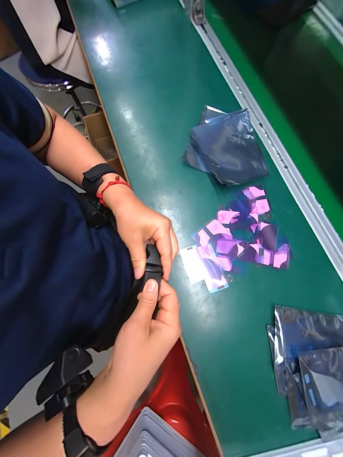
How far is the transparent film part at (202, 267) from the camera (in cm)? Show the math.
Endpoints: (188, 247), (214, 292)
Actual span ≈ 9.2 cm
Span in the image = √((214 - 188)² + (292 - 247)²) = 52 px
Focal length ≈ 150 px
Distance = focal length · actual span / span in the image = 150 · 9.2 / 52 = 26.5 cm
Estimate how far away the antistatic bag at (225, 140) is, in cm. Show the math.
Endpoints: (182, 157), (263, 157)
Actual span ≈ 16.7 cm
Span in the image = 263 - 182 = 81 px
Distance = focal length · actual span / span in the image = 150 · 16.7 / 81 = 30.9 cm
